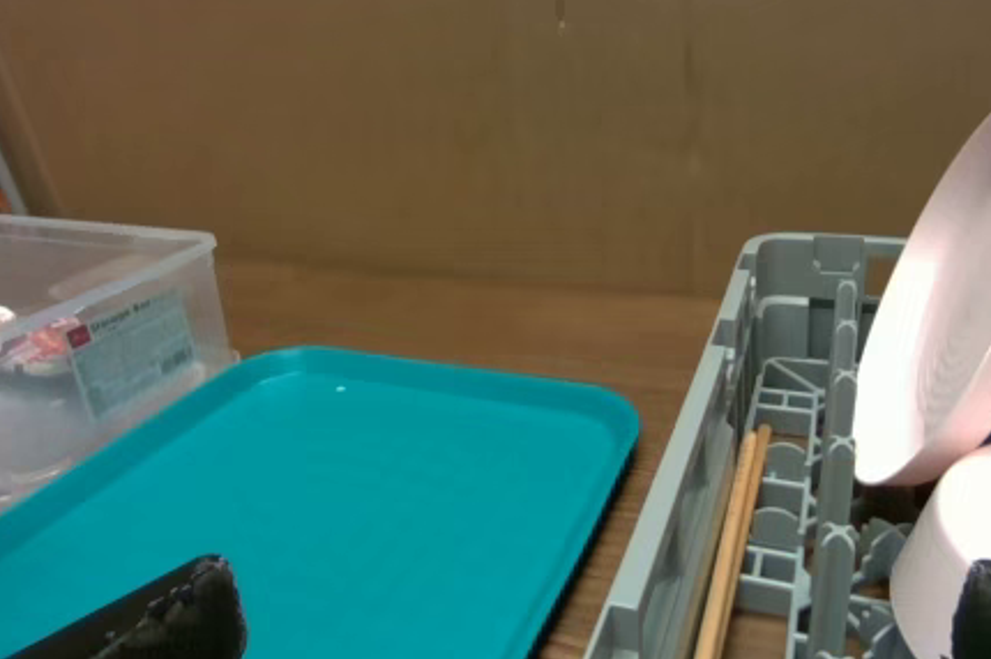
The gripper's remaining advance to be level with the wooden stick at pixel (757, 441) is 268 mm.
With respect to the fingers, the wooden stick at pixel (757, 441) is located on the right.
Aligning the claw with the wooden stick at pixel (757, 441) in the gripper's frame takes 85 mm right and 153 mm down.
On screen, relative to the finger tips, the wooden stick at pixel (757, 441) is higher.
